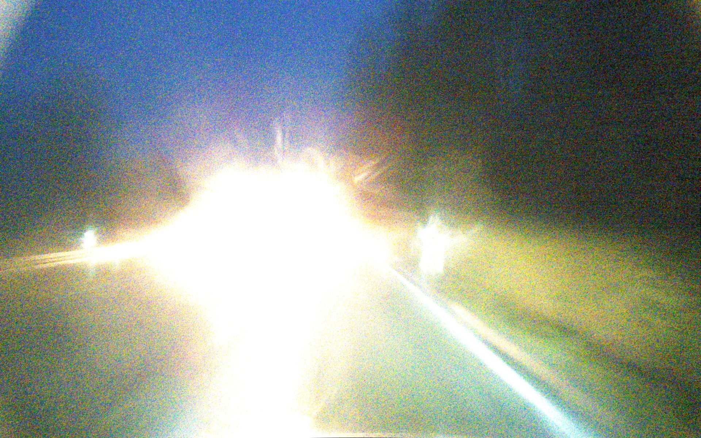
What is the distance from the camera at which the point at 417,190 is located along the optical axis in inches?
1791

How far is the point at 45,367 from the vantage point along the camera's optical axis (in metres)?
6.13

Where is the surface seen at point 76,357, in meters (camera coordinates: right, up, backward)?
(-3.03, -1.47, -6.39)

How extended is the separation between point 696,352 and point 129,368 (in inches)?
224

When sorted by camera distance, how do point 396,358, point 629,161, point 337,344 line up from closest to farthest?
1. point 396,358
2. point 337,344
3. point 629,161

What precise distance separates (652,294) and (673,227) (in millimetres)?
4727

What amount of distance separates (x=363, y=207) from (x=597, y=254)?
1283 cm

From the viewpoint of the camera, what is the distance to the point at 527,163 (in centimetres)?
2299

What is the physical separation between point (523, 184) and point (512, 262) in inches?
445

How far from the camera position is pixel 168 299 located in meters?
10.9

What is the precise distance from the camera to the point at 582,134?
16.2m

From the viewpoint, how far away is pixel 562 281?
10.6 meters

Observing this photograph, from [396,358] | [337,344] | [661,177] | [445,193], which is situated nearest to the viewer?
[396,358]

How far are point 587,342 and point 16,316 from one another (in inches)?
347

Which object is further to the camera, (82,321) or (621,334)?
(82,321)

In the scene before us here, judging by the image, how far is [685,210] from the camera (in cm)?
1079

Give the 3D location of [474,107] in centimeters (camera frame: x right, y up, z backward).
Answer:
(621, 544, -3107)

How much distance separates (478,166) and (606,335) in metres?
19.9

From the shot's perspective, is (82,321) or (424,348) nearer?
(424,348)

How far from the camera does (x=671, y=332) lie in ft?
21.6

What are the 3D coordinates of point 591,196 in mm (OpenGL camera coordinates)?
(6478, 503, -16256)

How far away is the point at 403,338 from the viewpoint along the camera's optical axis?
774 cm

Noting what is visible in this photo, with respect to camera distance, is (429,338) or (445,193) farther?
(445,193)
